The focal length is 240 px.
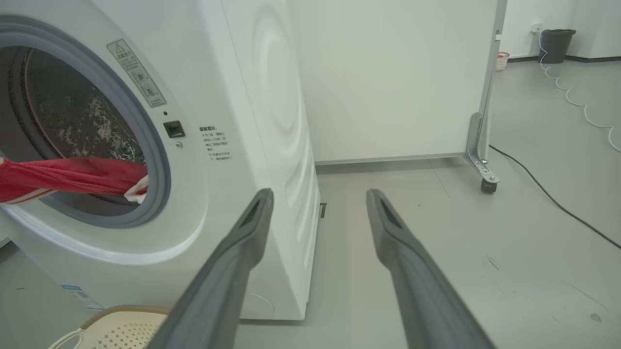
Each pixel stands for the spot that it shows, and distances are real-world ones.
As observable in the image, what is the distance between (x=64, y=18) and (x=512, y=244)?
0.927 m

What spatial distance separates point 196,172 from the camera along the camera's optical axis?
1.053 ft

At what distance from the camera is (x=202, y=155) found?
287mm

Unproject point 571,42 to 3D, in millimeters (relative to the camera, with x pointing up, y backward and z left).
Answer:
(1164, -1928, -2279)

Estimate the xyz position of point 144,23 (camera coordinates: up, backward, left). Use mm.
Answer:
(142, -216, 157)

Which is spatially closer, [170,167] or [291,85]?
[170,167]

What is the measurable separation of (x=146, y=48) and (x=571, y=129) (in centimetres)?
159.8

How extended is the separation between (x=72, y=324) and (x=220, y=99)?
744mm

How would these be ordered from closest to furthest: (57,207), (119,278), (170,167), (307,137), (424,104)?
(170,167) < (57,207) < (119,278) < (307,137) < (424,104)

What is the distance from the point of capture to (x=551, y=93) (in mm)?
1453

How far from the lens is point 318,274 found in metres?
0.601

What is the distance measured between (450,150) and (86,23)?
3.260ft

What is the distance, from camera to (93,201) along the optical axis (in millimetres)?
418

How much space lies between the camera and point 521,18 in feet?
6.838

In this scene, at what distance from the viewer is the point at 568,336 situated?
0.404 meters

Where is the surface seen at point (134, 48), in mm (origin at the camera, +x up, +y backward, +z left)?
(134, -243, 187)

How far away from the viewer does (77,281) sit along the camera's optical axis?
0.480m

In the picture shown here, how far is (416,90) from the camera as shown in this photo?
0.770m

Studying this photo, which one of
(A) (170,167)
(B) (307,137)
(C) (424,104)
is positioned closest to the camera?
(A) (170,167)

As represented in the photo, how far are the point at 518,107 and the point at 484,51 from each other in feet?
3.138

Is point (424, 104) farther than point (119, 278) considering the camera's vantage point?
Yes

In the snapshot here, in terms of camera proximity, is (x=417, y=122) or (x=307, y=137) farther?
(x=417, y=122)

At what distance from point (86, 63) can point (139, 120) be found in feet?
0.256
